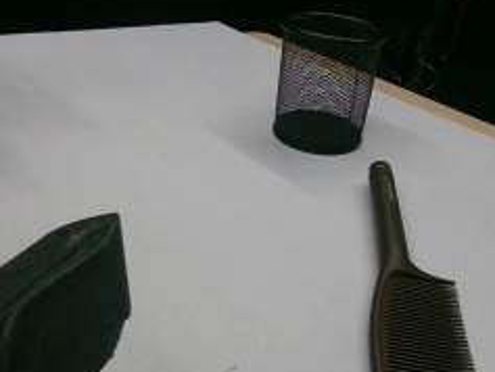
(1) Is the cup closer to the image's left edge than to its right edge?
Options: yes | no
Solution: no
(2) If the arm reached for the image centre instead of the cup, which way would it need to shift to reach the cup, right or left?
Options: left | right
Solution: right
